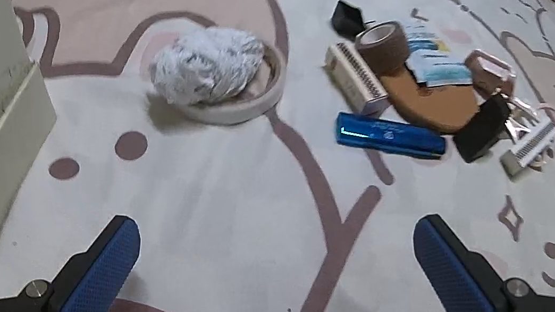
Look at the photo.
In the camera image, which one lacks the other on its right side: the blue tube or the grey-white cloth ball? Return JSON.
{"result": "the blue tube"}

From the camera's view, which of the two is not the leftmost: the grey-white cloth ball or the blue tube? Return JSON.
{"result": "the blue tube"}

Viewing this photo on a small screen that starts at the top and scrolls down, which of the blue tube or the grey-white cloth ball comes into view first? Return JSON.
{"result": "the grey-white cloth ball"}

